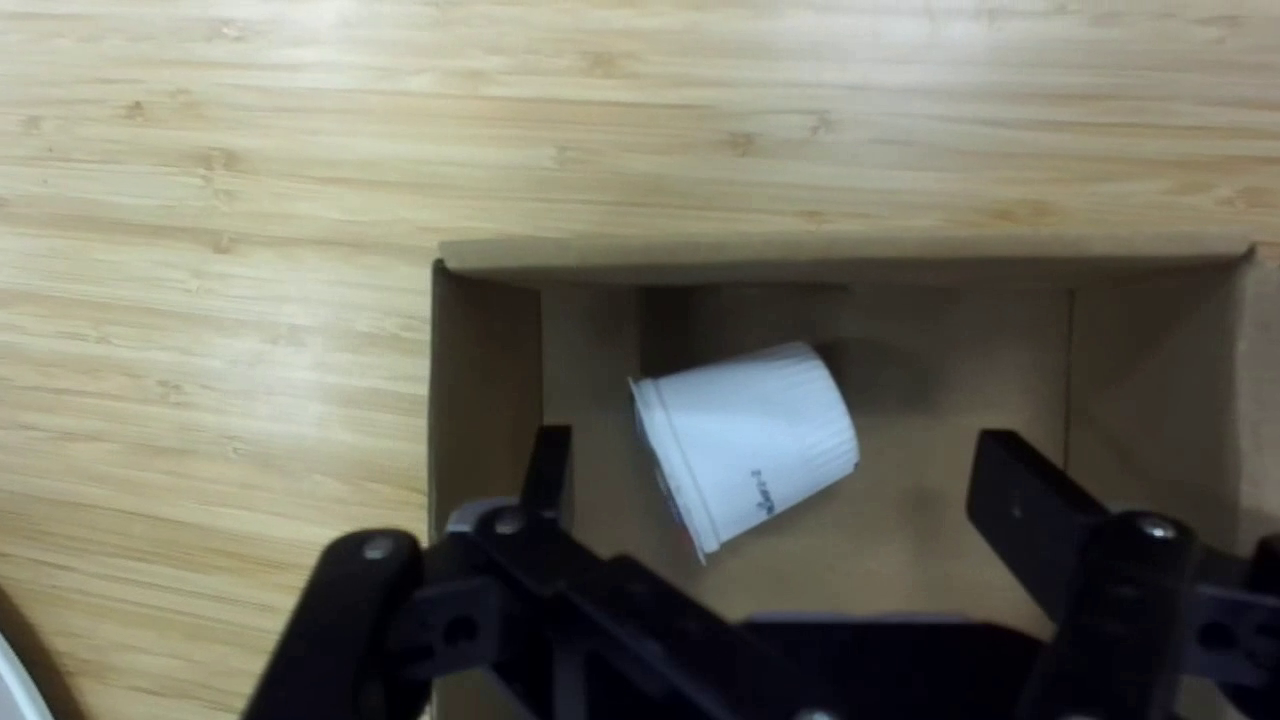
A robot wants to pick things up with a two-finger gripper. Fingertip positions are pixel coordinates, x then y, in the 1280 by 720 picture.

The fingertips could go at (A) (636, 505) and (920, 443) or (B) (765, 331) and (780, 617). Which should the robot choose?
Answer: A

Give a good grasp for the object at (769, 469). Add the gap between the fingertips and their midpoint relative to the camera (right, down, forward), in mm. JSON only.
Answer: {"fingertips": [[617, 469], [905, 384]], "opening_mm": 78, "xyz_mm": [30, 17, 192]}

